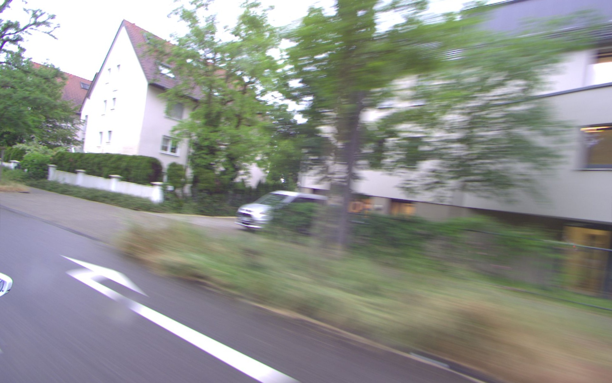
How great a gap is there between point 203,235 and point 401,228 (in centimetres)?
512

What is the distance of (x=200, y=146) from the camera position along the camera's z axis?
18.3 meters

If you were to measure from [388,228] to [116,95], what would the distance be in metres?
26.5

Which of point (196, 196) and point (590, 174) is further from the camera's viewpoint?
point (196, 196)

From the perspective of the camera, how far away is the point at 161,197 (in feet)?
49.3

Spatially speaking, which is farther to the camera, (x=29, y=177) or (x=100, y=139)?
(x=100, y=139)

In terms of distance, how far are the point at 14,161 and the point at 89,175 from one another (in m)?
11.9

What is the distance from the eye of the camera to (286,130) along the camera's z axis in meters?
10.4

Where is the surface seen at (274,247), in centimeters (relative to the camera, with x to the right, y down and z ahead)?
(-73, 102, 709)

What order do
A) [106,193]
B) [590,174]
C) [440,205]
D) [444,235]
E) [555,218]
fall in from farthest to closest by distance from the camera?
[106,193] > [440,205] > [555,218] > [590,174] > [444,235]

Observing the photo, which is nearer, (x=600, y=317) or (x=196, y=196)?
(x=600, y=317)

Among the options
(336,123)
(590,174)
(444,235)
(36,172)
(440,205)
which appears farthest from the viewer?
(36,172)

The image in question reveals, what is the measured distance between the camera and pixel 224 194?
60.2 ft

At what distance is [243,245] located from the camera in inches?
269

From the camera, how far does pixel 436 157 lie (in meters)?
8.39

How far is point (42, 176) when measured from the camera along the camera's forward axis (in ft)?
68.0

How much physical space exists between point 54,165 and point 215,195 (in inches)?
482

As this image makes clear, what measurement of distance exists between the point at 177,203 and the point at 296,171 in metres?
7.58

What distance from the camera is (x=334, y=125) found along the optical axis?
18.8 ft

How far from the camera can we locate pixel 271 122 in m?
10.1

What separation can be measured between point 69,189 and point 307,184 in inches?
520

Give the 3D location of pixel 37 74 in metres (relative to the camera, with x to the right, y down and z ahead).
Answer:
(-16.23, -7.28, 18.93)

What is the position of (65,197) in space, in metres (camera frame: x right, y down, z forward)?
(-12.25, -0.13, 15.93)
